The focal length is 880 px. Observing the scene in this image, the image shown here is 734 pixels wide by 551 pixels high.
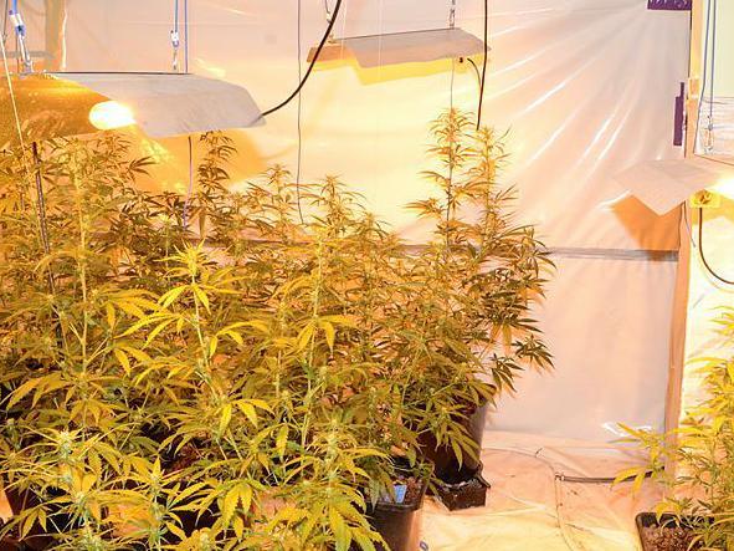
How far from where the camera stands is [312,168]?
13.2ft

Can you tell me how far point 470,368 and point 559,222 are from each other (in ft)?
4.62

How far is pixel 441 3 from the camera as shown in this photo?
375 cm

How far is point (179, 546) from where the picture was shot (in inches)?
60.4

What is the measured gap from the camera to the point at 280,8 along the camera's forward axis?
3.91m

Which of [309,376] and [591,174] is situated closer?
[309,376]

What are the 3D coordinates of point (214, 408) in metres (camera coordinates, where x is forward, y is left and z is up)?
(1.76, 0.31, -0.27)

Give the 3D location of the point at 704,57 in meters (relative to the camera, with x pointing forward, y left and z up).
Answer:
(2.92, -1.13, 0.73)

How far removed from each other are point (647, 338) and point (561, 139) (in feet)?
3.14

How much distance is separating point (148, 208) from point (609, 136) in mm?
1961

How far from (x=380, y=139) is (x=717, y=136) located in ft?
4.94

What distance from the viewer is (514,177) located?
12.7ft

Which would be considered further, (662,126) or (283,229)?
(662,126)

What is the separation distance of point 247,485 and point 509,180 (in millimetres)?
2494

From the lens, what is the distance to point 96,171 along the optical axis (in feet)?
9.00

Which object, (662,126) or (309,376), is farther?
(662,126)

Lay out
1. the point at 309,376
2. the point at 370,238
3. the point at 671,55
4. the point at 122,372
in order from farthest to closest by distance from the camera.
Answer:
the point at 671,55 > the point at 370,238 > the point at 122,372 > the point at 309,376

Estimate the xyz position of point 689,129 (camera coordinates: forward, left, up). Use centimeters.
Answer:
(313, -116, 52)

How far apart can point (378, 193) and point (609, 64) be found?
1.14m

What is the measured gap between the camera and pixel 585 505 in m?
3.43

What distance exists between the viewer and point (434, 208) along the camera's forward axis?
345 centimetres

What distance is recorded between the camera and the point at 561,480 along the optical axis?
12.0ft

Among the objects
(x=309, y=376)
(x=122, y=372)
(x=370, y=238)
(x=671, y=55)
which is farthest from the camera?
(x=671, y=55)
